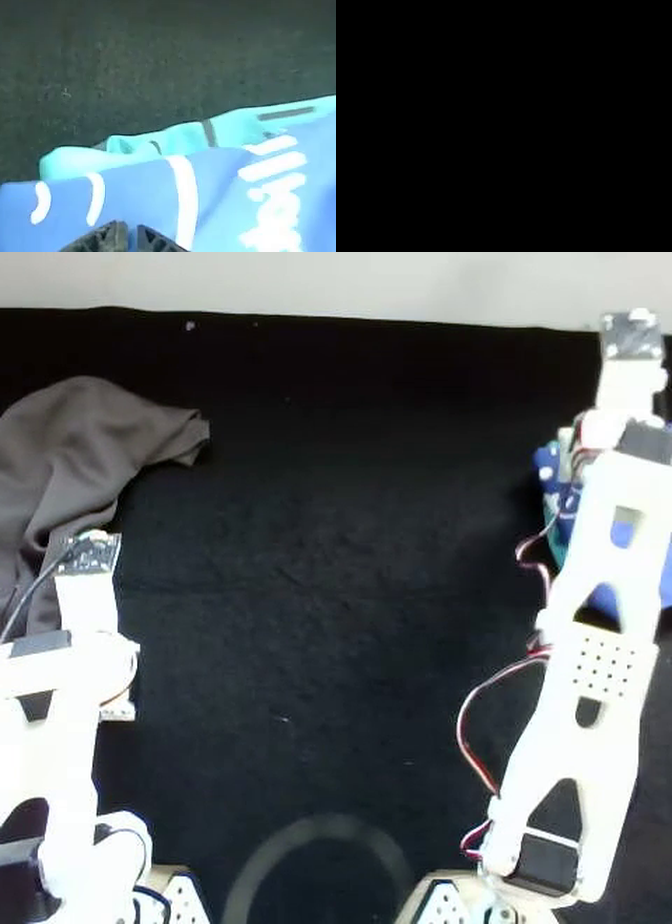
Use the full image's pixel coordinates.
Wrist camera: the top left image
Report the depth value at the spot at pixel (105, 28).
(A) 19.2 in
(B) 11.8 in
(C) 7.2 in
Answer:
C
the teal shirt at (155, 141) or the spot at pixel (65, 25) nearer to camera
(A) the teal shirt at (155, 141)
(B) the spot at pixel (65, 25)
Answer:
A
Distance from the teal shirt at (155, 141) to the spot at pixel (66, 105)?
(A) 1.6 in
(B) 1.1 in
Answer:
A
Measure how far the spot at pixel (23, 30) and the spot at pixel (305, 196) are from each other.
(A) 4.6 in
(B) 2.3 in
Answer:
A
